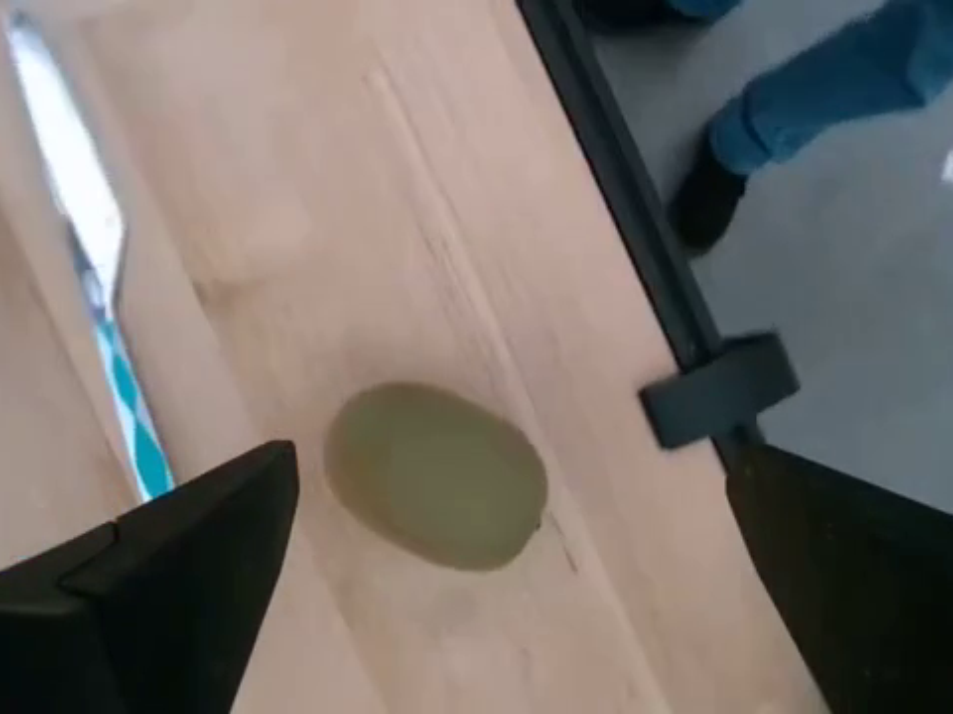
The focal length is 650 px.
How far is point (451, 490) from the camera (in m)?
0.179
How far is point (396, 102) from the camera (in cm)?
23.3
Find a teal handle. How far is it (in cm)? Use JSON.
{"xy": [128, 405], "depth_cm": 21.0}
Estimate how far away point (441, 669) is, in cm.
22.3
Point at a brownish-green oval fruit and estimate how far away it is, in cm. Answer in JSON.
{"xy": [437, 476], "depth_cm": 18.0}
